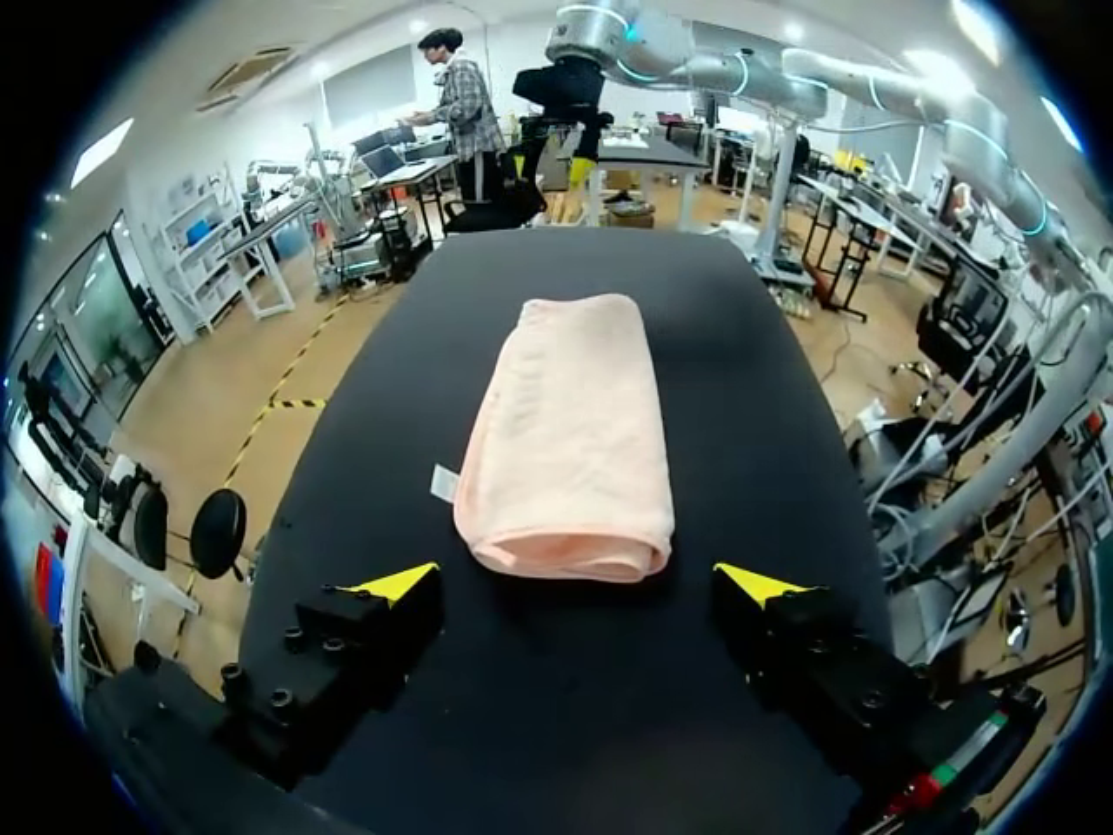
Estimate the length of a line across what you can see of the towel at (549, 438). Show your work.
True size: about 18.9 cm
Edge pixels: (470, 438), (663, 438)
Size in the image = 663 - 470 = 193 px
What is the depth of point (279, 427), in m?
1.41
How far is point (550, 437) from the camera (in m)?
0.34
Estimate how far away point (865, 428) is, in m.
0.90
